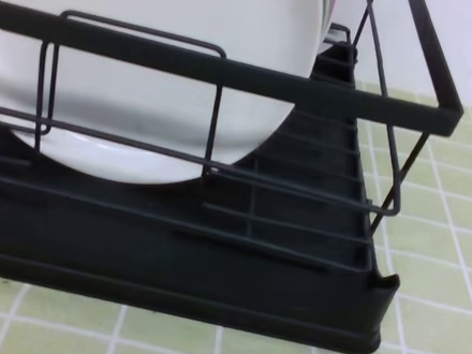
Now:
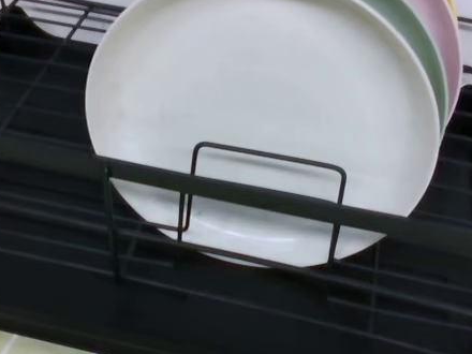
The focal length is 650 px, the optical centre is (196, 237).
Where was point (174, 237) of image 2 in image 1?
[32, 142]
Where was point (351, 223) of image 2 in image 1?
[234, 84]
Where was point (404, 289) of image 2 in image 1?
[282, 208]
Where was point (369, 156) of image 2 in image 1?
[250, 46]
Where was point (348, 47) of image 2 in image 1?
out of view
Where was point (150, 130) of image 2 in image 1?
hidden
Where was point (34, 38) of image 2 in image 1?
out of view
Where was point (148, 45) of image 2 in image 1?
out of view
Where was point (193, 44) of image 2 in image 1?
out of view
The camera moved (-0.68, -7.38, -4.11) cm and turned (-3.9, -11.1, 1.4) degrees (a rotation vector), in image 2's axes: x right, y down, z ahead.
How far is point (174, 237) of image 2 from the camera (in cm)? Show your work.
Match in image 1: (32, 142)
Lens distortion: small
Corrected for the turn = (32, 142) rotated by (3.9, 11.1, -1.4) degrees = (157, 102)
Shift in y = 102 − 237 = -135 px
Pixels from centre = 102 − 237 = -135 px
Depth = (focal length × move down − pixels from centre × move ahead) ÷ shift = (650 × (-7.38) − (-135) × (-4.11)) ÷ (-135) = (-4797 − 554.85) ÷ (-135) = -5351.85 ÷ (-135) = 39.6 cm
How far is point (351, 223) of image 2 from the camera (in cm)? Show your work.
Match in image 1: (234, 84)
Lens distortion: small
Corrected for the turn = (234, 84) rotated by (3.9, 11.1, -1.4) degrees = (361, 28)
Shift in y = 28 − 223 = -195 px
Pixels from centre = 28 − 237 = -209 px
Depth = (focal length × move down − pixels from centre × move ahead) ÷ shift = (650 × (-7.38) − (-209) × (-4.11)) ÷ (-195) = (-4797 − 858.99) ÷ (-195) = -5655.99 ÷ (-195) = 29.0 cm
